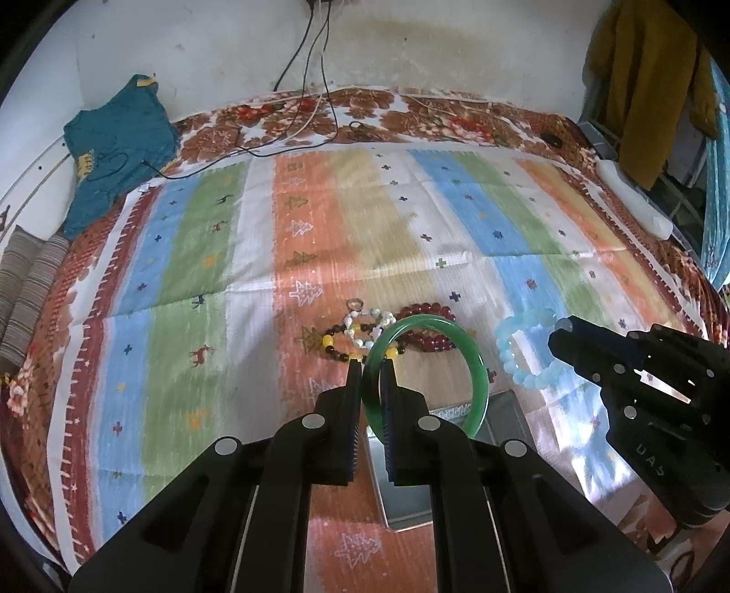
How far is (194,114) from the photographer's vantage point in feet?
2.140

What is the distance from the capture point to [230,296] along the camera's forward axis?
0.330 meters

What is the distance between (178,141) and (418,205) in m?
0.730

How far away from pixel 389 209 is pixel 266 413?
0.366m

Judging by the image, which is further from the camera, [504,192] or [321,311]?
[504,192]

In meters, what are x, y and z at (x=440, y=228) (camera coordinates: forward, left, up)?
(0.439, -0.114, 0.118)

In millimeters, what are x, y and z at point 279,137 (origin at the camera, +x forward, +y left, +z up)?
(613, 234, 423)

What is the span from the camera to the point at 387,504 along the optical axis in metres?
0.209

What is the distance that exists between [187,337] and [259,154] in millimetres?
474

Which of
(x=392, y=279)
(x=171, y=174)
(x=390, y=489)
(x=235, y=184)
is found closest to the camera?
(x=390, y=489)

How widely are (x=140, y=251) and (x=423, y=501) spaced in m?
0.566

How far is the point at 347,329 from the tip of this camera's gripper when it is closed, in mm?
192

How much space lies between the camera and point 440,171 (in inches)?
22.17

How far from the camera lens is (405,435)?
0.076 metres

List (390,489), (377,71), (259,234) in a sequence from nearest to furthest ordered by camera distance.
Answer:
1. (390,489)
2. (259,234)
3. (377,71)

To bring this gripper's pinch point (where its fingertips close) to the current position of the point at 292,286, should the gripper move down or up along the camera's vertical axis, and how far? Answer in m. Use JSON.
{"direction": "up", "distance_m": 0.054}

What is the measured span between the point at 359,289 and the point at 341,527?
0.902 ft

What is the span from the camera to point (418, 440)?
0.241ft

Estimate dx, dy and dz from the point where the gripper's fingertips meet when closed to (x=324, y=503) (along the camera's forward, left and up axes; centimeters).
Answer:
(7.2, 4.1, -14.8)

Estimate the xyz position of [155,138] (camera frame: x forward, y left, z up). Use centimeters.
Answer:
(53.3, 62.4, 47.2)

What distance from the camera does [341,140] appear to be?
623mm

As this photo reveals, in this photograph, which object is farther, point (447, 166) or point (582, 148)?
point (582, 148)

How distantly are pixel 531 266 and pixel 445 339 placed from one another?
221mm

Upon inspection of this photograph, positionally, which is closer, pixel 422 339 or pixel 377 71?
pixel 422 339

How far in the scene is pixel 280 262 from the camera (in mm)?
375

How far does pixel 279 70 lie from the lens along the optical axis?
2.121 ft

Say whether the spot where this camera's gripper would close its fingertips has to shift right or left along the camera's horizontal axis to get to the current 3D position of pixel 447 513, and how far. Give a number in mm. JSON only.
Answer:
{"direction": "right", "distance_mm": 16}
